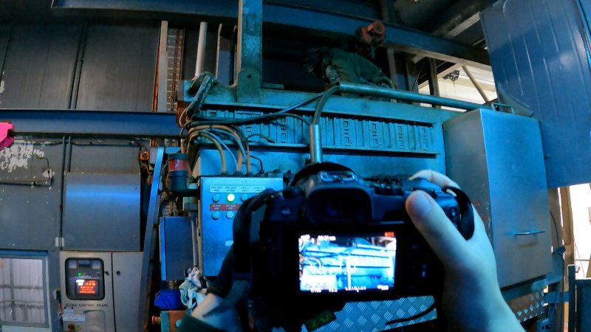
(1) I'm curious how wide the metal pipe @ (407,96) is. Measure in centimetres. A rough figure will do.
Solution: 6 centimetres
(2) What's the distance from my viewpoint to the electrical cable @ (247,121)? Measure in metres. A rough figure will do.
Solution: 1.94 metres
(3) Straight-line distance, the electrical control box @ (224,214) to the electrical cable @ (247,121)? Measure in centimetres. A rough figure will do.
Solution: 54 centimetres
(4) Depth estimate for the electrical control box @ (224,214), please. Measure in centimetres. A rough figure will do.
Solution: 171 centimetres
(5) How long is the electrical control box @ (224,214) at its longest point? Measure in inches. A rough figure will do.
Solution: 20 inches
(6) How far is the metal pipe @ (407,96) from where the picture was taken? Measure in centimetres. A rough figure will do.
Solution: 229 centimetres
